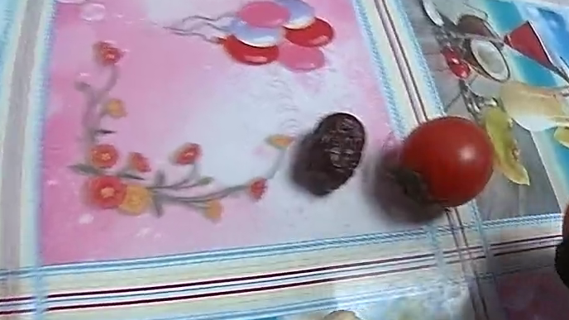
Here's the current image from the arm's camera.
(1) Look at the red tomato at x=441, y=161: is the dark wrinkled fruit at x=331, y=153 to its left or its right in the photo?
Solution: Left.
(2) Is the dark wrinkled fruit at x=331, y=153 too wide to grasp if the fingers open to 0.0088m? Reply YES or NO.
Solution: YES.
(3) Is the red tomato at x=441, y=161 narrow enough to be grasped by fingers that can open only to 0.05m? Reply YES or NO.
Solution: YES.
